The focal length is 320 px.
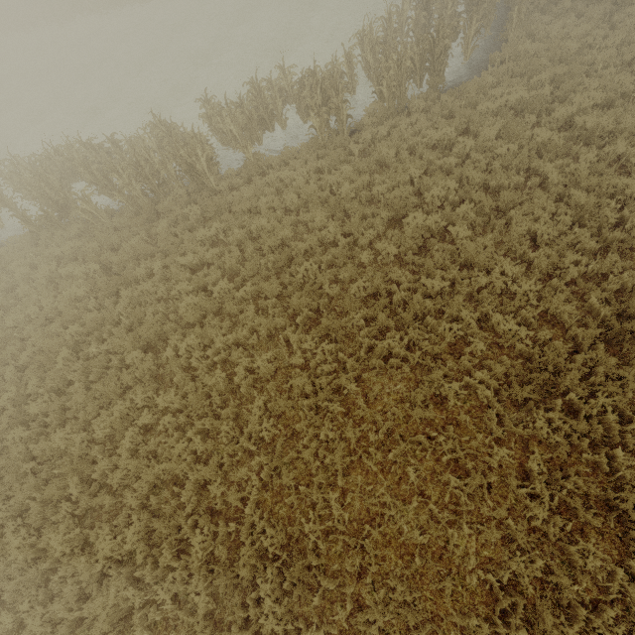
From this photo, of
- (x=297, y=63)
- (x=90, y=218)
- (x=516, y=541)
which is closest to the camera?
(x=516, y=541)

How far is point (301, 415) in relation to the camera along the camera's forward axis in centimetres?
703

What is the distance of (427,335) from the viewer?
23.6 ft

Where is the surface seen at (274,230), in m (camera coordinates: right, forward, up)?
(-1.37, 10.08, 2.76)

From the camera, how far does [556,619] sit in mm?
4570

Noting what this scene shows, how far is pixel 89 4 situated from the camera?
28.8 meters

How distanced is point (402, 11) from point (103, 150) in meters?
14.0

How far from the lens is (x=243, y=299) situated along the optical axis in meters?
9.09

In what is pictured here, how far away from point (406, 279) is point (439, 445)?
401 centimetres

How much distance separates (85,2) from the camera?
29125 millimetres

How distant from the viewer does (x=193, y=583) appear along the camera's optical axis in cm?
584

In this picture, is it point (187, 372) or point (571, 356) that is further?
point (187, 372)

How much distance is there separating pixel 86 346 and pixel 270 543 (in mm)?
7767

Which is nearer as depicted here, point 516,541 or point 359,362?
point 516,541

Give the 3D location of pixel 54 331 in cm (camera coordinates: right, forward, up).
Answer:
(-825, 995, -45)

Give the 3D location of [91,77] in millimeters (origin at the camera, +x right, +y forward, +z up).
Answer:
(-16252, 22859, 17252)

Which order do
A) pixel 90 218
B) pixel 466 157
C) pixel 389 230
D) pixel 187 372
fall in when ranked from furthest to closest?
1. pixel 90 218
2. pixel 466 157
3. pixel 389 230
4. pixel 187 372

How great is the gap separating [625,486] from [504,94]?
38.0 ft

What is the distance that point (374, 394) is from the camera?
6863 mm

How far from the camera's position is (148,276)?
34.2ft

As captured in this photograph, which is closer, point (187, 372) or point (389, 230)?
point (187, 372)

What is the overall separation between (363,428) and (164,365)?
558 centimetres

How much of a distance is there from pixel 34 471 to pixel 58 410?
1.50 meters
